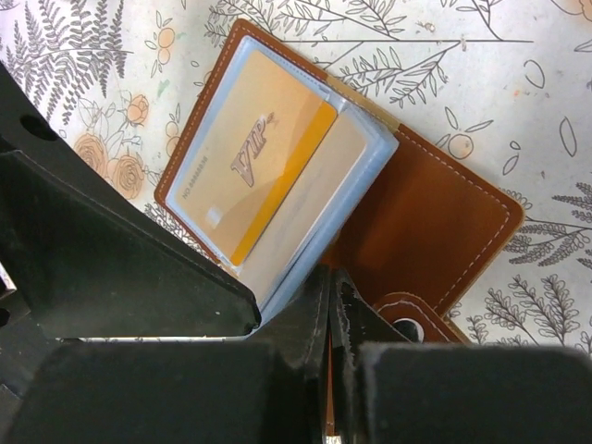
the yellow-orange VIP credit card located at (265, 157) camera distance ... 179 millimetres
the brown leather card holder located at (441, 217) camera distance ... 145 millimetres
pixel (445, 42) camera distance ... 145 millimetres
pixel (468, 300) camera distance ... 142 millimetres
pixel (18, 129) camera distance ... 111 millimetres
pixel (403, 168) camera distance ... 152 millimetres
